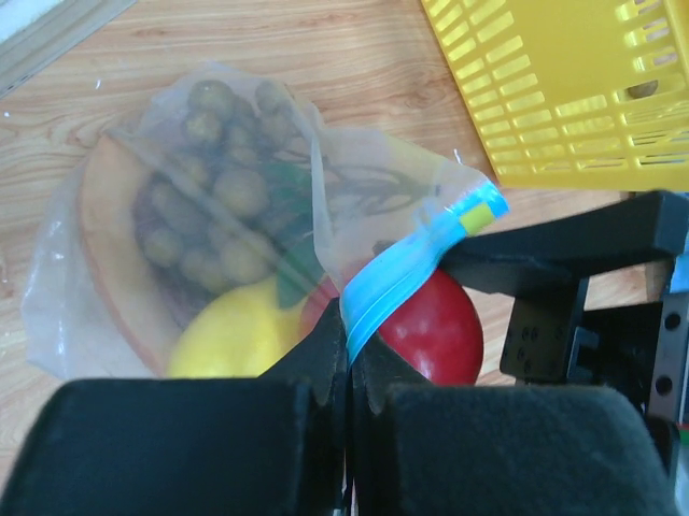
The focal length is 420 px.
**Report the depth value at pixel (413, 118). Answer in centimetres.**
40.4

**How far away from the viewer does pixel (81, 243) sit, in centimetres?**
30.4

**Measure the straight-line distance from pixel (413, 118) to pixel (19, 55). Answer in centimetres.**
30.7

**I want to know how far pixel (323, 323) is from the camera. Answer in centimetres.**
12.1

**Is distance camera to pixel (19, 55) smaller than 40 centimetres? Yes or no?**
yes

